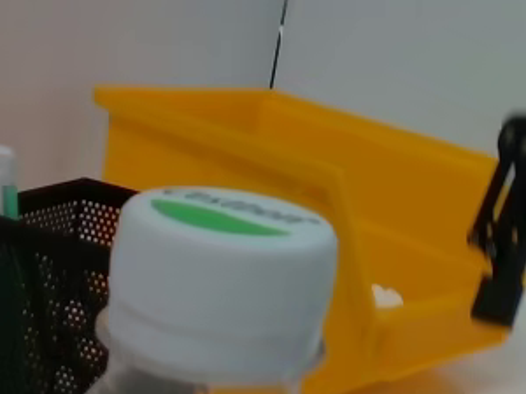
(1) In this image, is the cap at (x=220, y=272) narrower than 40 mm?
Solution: yes
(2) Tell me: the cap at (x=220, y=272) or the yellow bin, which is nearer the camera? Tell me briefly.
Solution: The closer one is the cap.
